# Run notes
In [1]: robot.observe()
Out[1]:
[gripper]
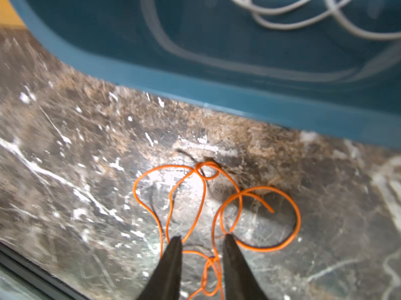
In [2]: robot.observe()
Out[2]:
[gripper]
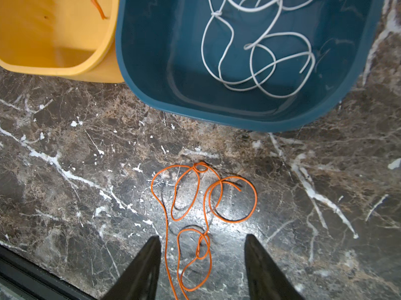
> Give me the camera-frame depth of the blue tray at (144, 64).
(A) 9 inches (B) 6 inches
B
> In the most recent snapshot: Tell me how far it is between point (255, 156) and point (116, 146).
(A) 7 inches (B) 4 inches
A
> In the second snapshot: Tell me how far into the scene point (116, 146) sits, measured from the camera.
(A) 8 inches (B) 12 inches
A
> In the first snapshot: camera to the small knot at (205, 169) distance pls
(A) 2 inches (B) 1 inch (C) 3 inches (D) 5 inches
D
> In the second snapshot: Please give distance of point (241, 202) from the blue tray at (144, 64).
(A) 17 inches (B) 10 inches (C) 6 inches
C
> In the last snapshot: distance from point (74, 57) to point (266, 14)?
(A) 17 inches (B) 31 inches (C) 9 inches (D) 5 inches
C
